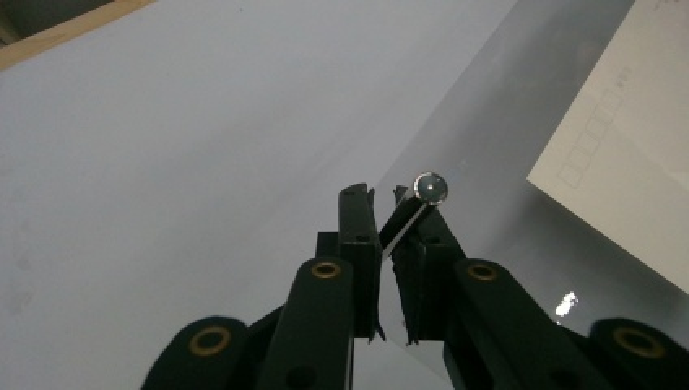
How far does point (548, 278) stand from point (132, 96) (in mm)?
289

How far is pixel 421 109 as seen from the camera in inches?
9.47

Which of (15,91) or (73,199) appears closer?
(73,199)

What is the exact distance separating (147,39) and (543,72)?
0.991 ft

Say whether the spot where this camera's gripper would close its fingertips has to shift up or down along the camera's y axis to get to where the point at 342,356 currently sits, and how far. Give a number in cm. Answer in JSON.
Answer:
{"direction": "down", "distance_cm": 1.6}

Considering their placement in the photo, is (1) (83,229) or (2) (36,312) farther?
(1) (83,229)

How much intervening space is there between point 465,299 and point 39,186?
0.26 m

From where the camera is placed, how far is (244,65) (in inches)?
10.25

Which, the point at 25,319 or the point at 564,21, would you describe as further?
the point at 564,21

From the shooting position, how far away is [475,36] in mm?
273

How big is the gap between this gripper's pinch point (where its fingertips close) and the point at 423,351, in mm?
94

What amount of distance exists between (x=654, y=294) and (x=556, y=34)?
199 mm

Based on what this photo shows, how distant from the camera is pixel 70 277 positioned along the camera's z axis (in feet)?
0.62

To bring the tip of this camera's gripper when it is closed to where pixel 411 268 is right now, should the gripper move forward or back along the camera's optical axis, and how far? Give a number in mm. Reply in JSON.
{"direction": "back", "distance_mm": 30}

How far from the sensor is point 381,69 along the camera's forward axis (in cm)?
25.8

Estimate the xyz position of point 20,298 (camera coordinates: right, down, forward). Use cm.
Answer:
(-17.1, 5.4, 18.5)

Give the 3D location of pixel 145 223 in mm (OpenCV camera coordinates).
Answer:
(-116, 16, 204)

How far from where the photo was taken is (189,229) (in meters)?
0.20

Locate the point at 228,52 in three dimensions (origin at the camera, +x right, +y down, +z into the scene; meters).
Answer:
(-0.089, -0.108, 0.267)

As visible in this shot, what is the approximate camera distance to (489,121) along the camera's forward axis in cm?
23.5

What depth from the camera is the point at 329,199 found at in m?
0.21

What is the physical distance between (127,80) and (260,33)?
0.342 ft

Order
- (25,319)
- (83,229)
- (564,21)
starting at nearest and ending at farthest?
(25,319), (83,229), (564,21)

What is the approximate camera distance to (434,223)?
0.09m

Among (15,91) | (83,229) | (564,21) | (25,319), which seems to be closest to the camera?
(25,319)

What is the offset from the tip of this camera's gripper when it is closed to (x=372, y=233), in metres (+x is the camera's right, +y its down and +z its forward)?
(-0.003, 0.002, -0.030)

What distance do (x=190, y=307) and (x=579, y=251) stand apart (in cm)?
21.1
